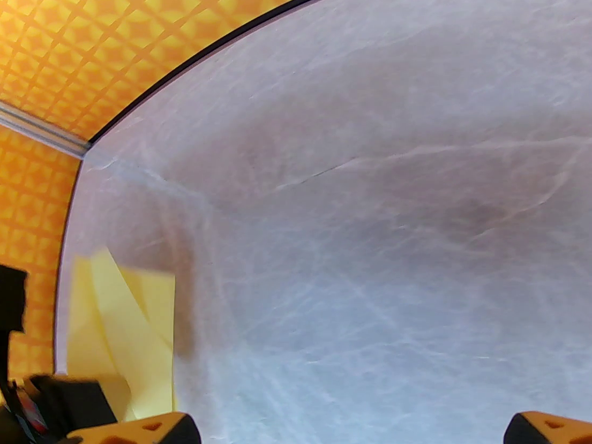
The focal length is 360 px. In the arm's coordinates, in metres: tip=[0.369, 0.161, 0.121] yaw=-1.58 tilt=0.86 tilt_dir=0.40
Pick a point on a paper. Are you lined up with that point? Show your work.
Paper: pixel (122, 309)
Where the gripper would land if it went straight down: (437, 388)
Gap right in the image ≈ -0.212 m
Gap up in the image ≈ 0.046 m
Image right, in the arm's axes = (cos(yaw), sin(yaw)) = (cos(-1.58), sin(-1.58)) = (-0.009, -1.000)
Image up, in the arm's axes = (-sin(yaw), cos(yaw)) = (1.000, -0.009)
Move = gap right * image right + gap up * image up = -0.212 * (-0.009, -1.000) + 0.046 * (1.000, -0.009) = (0.048, 0.212) m
Target = tip + move = (0.369, 0.161) + (0.048, 0.212) = (0.417, 0.373) m
Distance to move = sqrt(0.048^2 + 0.212^2) = 0.217 m
Lined up (within 0.02 m)? 0.217 >= 0.02, so no
